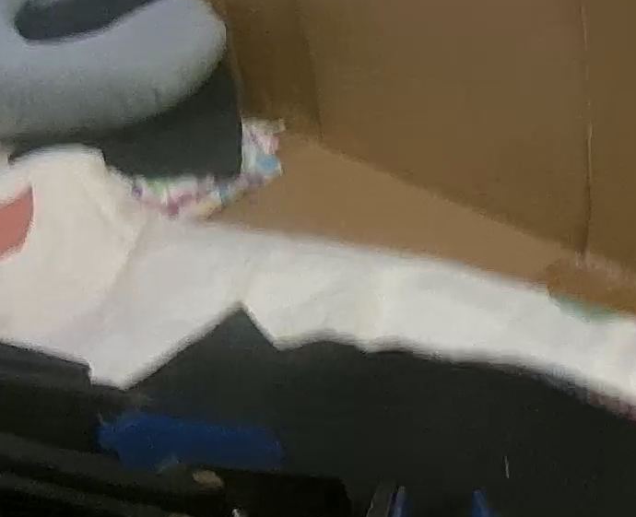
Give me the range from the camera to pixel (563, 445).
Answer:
It's roughly 19.2 centimetres from the lens.
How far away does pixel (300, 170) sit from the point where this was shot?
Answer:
About 57.6 centimetres from the camera.
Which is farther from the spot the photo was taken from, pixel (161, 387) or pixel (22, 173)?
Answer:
Pixel (22, 173) sits farther back.
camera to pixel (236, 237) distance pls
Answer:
Looks like 44.8 centimetres.
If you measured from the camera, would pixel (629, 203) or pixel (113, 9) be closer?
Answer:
The nearer one is pixel (629, 203).
